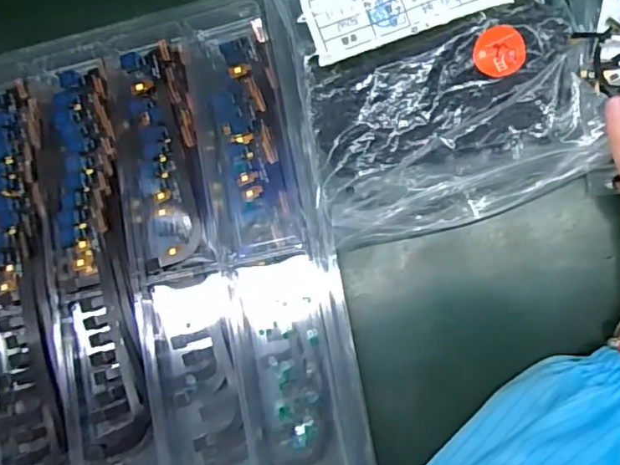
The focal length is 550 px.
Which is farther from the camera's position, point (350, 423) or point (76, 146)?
point (76, 146)

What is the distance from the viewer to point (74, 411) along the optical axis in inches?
10.92

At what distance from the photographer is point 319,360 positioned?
10.30 inches

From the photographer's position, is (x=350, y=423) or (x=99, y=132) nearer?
(x=350, y=423)

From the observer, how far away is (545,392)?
21.6cm

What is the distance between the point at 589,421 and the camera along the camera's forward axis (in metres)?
0.20

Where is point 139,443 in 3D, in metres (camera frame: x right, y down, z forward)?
(-0.080, 0.101, 0.275)

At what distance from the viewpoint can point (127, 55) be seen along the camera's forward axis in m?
0.29

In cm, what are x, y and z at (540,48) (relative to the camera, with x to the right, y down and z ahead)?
(11.2, -8.9, 25.2)

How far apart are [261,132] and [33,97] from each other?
12.3cm

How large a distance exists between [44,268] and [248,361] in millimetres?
111

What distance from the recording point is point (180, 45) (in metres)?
0.29

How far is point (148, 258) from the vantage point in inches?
10.99

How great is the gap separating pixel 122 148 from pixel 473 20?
0.605 ft

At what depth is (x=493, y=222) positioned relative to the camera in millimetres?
258

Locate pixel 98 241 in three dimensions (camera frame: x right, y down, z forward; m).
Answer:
(-0.103, 0.004, 0.284)

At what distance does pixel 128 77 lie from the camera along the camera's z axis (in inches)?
11.61

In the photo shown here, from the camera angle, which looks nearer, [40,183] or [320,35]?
[320,35]

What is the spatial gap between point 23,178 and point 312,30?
16.8 centimetres

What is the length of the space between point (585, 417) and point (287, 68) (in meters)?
0.21

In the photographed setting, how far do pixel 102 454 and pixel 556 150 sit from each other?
25.6cm
